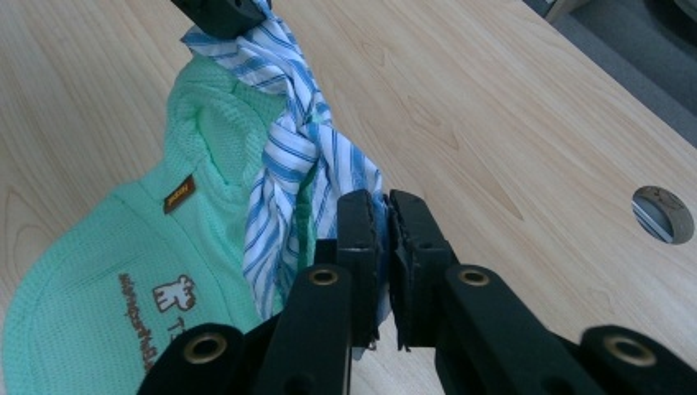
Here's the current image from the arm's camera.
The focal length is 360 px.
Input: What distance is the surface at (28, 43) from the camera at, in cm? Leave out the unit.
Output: 28.0
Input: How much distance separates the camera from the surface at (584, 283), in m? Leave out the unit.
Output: 0.245
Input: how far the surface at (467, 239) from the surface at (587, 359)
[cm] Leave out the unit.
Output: 20.0
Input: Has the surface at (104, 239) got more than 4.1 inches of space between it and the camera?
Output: Yes
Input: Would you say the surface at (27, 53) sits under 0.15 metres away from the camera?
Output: No
